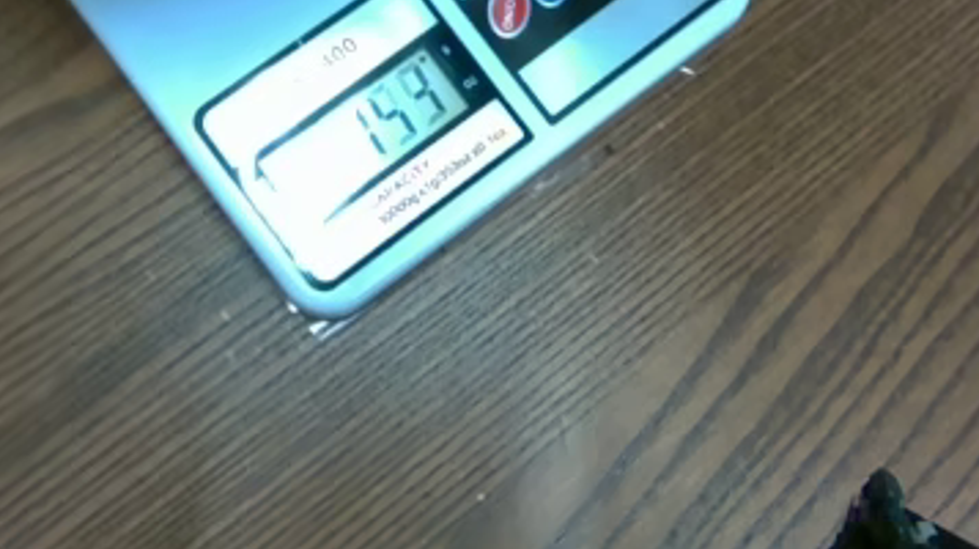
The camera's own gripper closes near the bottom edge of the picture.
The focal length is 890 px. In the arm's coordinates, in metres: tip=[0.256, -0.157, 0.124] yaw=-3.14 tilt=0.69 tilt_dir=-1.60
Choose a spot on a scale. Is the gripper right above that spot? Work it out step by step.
Scale: at (377, 34)
Going straight down, the gripper lands at: (407, 486)
Error right in the image ≈ -0.010 m
Error up in the image ≈ 0.112 m
Image right, in the arm's axes = (cos(yaw), sin(yaw)) = (cos(-3.14), sin(-3.14)) = (-1.000, -0.002)
Image up, in the arm's axes = (-sin(yaw), cos(yaw)) = (0.002, -1.000)
Move = error right · image right + error up · image up = -0.010 · (-1.000, -0.002) + 0.112 · (0.002, -1.000) = (0.010, -0.112) m
New position = tip + move = (0.256, -0.157) + (0.010, -0.112) = (0.266, -0.269) m
Length of the move = √(0.010² + (-0.112)²) = 0.112 m
Lined up (within 0.02 m)? 0.112 ≥ 0.02, so no
